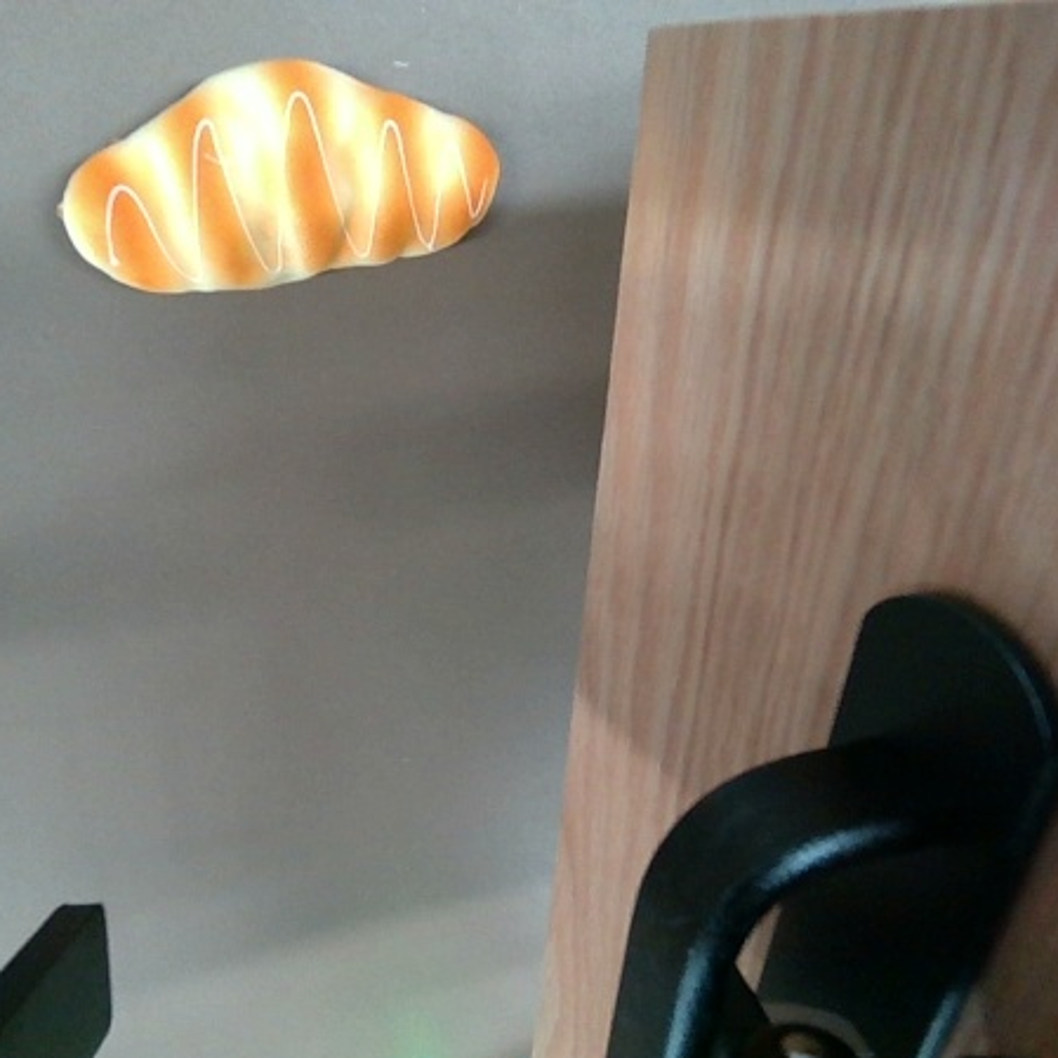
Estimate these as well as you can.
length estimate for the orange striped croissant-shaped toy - 0.132 m
